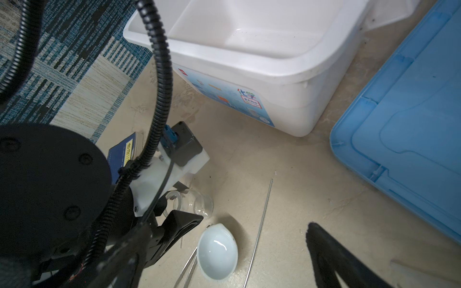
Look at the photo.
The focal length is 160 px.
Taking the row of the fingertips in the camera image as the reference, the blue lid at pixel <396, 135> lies above it.
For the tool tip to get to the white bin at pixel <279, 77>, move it 35 millimetres right, 75 millimetres up and 50 millimetres forward.
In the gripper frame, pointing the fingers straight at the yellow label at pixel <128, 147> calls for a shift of 252 millimetres left and 113 millimetres down.
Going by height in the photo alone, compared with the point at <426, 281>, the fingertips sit higher.
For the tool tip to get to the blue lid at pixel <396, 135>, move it 211 millimetres right, 4 millimetres up and 119 millimetres forward.
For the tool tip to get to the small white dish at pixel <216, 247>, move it 14 millimetres left, 152 millimetres down and 88 millimetres forward.
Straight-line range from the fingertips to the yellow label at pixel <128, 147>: 416 millimetres.
